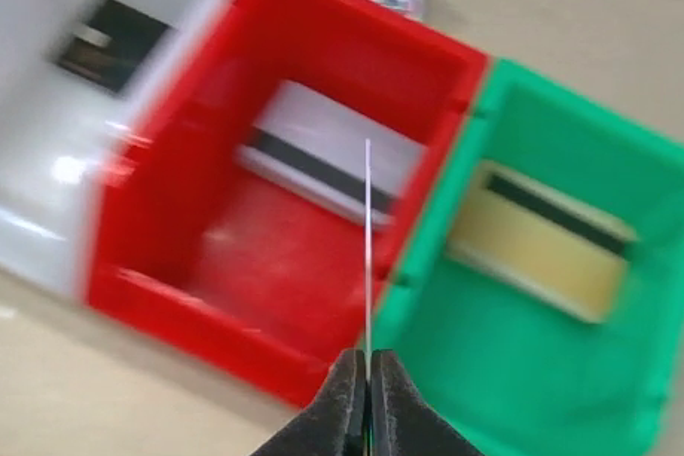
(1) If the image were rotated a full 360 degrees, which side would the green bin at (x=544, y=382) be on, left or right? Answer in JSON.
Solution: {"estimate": "right"}
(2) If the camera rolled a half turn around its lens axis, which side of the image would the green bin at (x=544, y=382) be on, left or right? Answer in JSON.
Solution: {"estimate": "left"}
